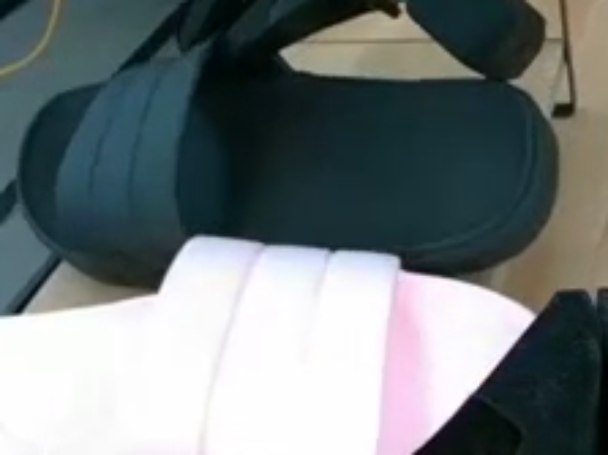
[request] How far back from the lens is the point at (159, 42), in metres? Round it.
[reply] Looks like 2.68m.
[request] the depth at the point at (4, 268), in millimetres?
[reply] Its depth is about 2071mm.
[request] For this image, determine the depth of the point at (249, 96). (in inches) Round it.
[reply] Maybe 16in.
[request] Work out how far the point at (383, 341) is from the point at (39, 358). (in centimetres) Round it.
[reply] Around 13cm.
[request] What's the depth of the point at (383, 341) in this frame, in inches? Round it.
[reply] Approximately 10in.
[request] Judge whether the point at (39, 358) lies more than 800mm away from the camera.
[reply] No.
